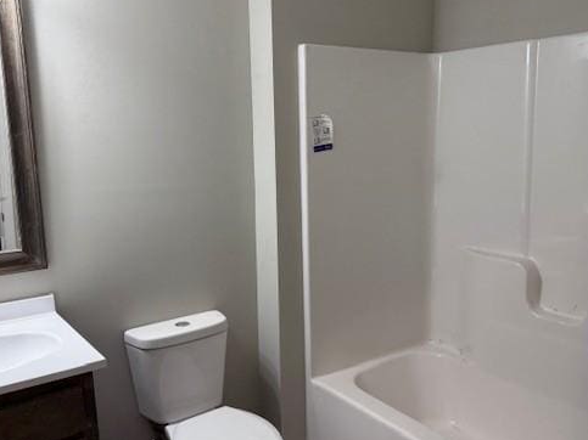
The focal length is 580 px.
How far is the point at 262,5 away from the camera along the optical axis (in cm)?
225

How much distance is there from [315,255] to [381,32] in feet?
3.27

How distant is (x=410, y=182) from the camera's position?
2.63 metres

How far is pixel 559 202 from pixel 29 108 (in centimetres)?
191

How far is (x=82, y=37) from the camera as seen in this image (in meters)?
2.00

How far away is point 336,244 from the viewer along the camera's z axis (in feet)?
7.98

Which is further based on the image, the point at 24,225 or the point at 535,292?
the point at 535,292

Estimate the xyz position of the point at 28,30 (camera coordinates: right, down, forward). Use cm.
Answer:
(-85, -61, 190)

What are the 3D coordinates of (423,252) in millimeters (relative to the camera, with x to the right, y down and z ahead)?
(610, 153, 2728)

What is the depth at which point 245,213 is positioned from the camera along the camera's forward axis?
2.43 meters

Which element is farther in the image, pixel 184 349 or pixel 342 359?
pixel 342 359

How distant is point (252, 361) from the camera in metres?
2.55

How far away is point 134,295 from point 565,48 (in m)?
1.84

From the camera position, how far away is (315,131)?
232 centimetres

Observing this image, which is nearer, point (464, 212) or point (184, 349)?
point (184, 349)

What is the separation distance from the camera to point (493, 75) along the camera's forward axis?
93.6 inches

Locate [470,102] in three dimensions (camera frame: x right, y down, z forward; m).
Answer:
(0.75, -0.50, 2.48)

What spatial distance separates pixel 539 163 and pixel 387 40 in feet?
2.72

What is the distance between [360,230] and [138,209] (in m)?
0.93

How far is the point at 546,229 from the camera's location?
225cm

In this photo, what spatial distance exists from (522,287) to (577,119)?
676 mm
